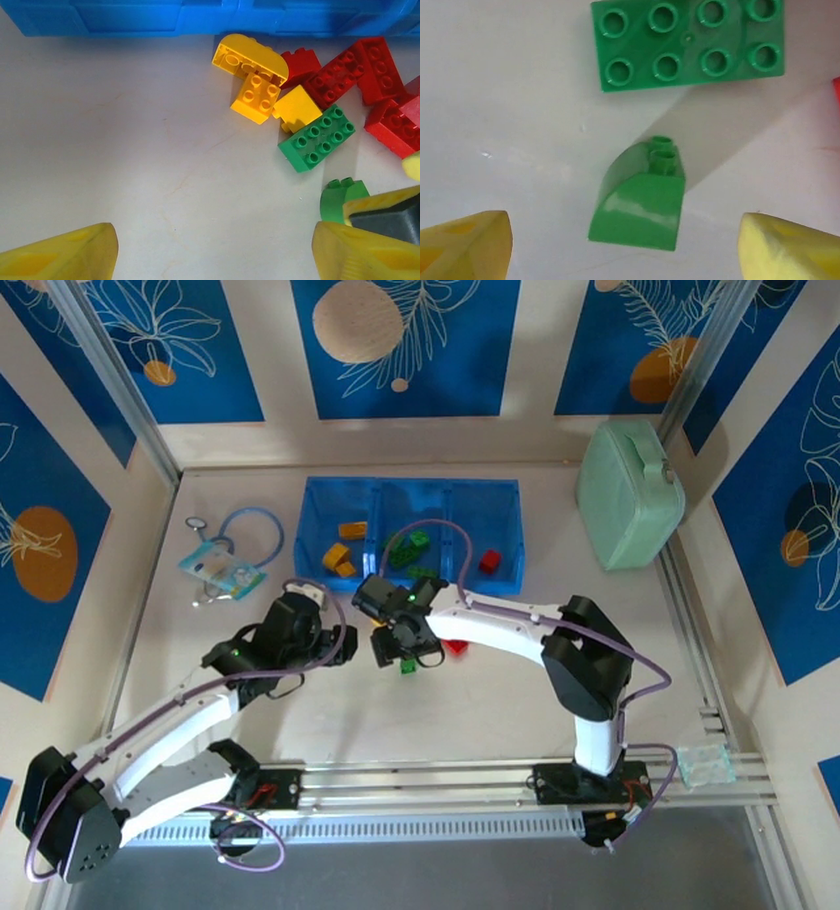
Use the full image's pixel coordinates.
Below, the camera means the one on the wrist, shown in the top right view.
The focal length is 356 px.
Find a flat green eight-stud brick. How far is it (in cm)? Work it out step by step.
Pixel: (685, 43)
Edge pixels: (595, 47), (784, 27)
Size in pixels = sqrt((784 - 595)^2 + (47 - 27)^2) = 190 px
Physical size: about 6.2 cm
Depth = focal length * physical size / size in pixels = 356 * 6.2 / 190 = 11.6 cm
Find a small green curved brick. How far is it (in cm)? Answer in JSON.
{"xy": [636, 197], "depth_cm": 12.1}
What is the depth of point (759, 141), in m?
0.145
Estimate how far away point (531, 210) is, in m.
0.159
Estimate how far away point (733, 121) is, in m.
0.144
